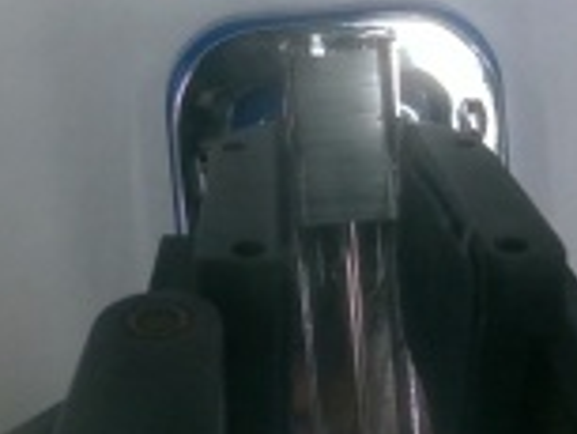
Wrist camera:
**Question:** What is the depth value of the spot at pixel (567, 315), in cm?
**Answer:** 7.2

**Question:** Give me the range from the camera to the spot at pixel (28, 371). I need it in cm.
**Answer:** 15.6

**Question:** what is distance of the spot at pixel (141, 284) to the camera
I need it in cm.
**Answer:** 15.3

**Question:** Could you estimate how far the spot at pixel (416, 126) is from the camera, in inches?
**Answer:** 3.9

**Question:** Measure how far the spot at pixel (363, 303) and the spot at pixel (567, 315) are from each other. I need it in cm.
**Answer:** 3.2

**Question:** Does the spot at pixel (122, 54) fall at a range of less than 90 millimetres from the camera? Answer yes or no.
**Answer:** no

